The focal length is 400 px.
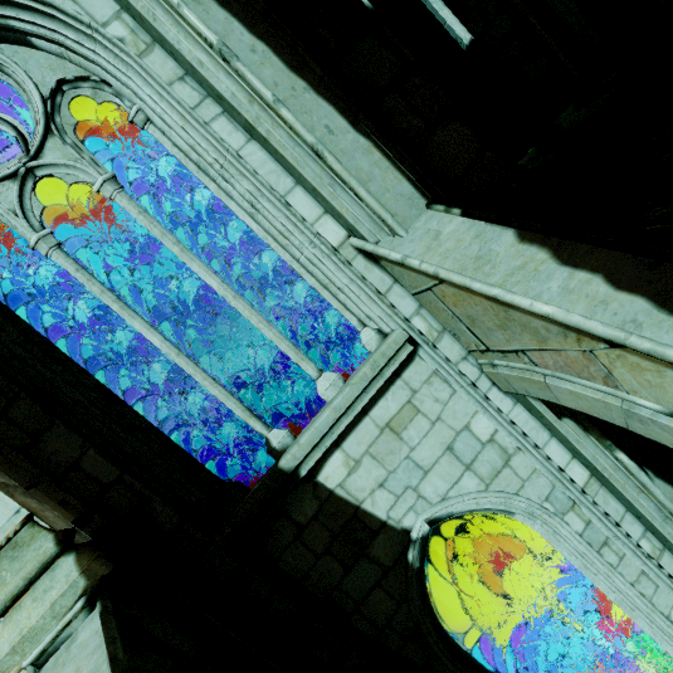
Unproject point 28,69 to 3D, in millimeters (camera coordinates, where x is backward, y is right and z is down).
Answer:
(-4147, -2941, -2548)

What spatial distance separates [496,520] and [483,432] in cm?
941

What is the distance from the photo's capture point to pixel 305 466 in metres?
3.98

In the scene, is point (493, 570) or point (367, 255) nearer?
point (367, 255)

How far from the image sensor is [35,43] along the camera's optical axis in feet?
13.5

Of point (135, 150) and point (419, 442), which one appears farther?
point (135, 150)

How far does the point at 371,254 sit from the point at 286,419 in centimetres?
887

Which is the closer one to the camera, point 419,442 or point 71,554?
point 71,554

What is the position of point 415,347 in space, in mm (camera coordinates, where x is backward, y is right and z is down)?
(-4403, 889, 135)

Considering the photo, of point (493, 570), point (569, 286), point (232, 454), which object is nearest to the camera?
point (569, 286)

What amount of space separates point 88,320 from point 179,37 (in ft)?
9.51

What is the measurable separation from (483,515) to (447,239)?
12200mm

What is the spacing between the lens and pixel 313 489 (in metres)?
4.15

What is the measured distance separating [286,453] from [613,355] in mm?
2917

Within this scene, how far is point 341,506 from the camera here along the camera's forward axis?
4179 millimetres

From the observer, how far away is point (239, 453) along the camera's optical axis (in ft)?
26.5

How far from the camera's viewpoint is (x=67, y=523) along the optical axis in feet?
10.8

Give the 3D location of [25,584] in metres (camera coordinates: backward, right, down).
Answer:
(-3.13, -2.35, 1.89)

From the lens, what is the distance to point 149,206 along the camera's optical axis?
9617 millimetres

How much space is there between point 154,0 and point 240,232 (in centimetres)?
669

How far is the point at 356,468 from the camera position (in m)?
4.23

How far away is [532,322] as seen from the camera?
293cm

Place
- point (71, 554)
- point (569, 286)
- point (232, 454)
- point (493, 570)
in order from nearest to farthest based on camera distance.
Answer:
1. point (569, 286)
2. point (71, 554)
3. point (232, 454)
4. point (493, 570)
